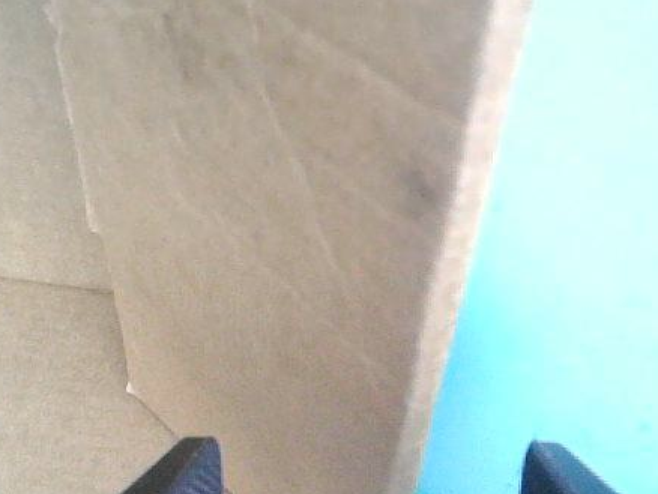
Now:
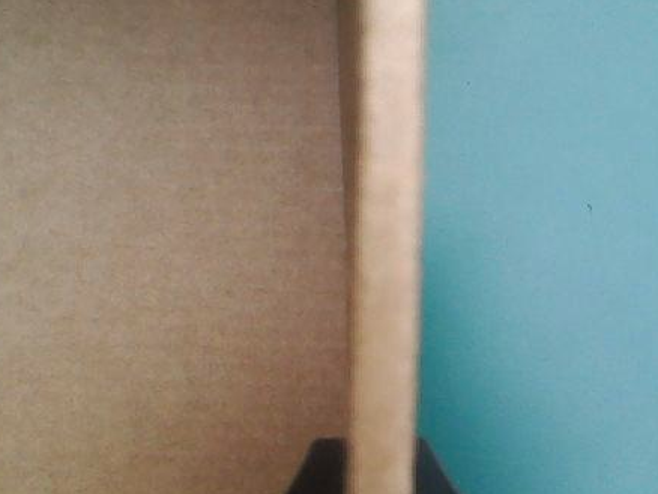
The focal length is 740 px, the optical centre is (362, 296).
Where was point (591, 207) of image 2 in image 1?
out of view
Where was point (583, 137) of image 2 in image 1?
out of view
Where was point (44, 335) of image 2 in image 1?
out of view
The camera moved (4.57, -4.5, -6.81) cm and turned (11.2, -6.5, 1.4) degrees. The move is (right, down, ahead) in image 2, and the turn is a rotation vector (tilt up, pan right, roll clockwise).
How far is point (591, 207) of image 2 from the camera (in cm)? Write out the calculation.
In image 1: out of view, so can't triangulate
Estimated depth: about 30.5 cm
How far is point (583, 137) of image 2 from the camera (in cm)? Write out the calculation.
In image 1: out of view, so can't triangulate
Estimated depth: about 30.8 cm
